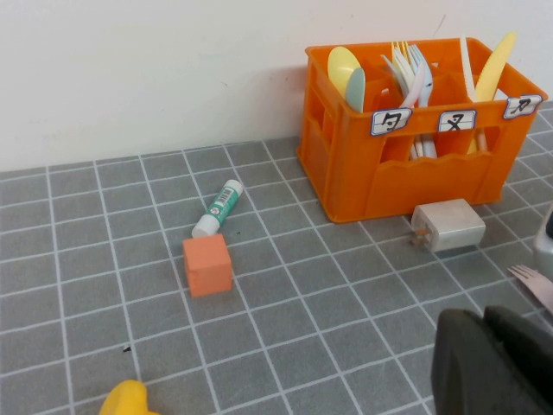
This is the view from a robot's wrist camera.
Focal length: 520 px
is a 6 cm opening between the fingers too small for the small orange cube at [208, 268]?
no
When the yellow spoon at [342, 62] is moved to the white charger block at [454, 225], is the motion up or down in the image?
down
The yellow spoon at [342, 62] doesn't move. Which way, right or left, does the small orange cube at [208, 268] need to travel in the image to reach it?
right
